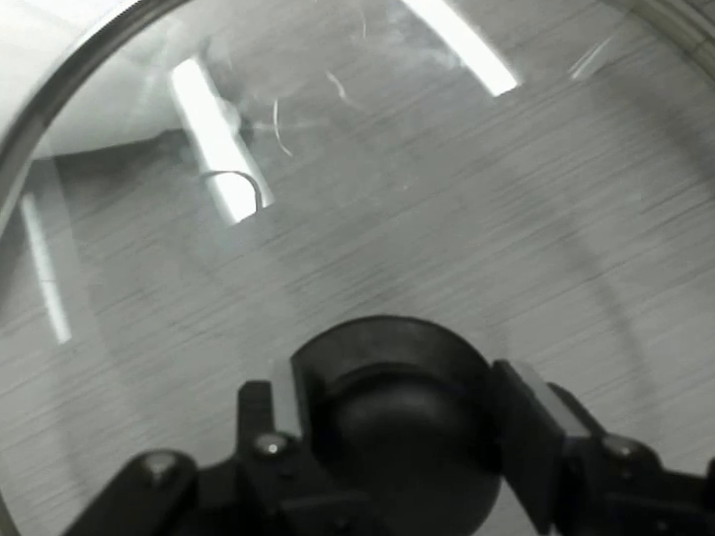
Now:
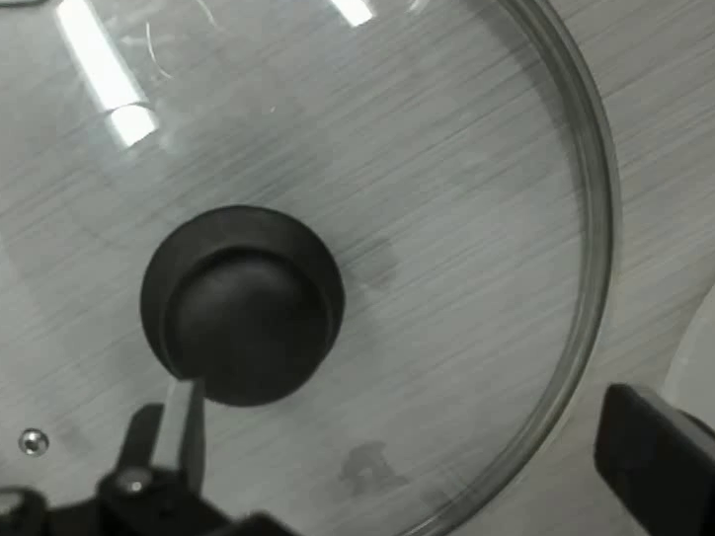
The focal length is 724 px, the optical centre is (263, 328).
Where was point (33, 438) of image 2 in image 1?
hidden
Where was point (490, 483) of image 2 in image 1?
out of view
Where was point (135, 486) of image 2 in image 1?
on the gripper
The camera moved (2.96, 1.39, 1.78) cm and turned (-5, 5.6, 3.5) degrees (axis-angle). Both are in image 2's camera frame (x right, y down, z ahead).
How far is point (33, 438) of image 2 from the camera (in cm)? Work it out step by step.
In image 1: hidden, so can't triangulate
Depth ≈ 26.0 cm
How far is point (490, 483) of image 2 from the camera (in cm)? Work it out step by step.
In image 1: out of view, so can't triangulate
Depth ≈ 26.4 cm
